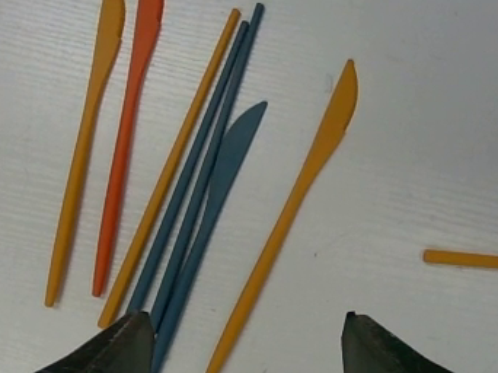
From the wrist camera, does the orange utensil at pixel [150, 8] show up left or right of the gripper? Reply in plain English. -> To bring the tool in line with the orange utensil at pixel [150, 8], nudge it left.
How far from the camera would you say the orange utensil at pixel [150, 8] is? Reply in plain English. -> The orange utensil at pixel [150, 8] sits 12.3 in from the camera.
